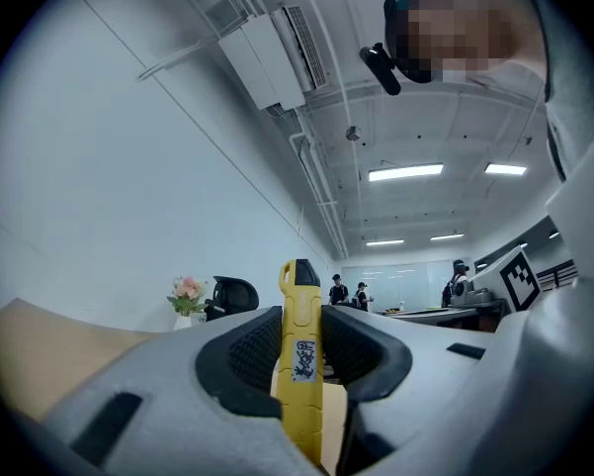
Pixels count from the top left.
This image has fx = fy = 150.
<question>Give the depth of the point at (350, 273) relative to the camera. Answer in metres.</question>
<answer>5.15 metres</answer>
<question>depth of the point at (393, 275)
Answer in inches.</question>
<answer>178 inches</answer>
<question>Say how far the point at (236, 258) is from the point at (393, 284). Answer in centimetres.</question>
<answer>511 centimetres</answer>
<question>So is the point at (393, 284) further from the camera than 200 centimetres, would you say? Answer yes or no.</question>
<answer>Yes</answer>
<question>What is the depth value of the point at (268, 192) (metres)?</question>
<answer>1.83 metres</answer>
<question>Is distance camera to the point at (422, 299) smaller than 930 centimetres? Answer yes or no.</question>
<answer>Yes</answer>
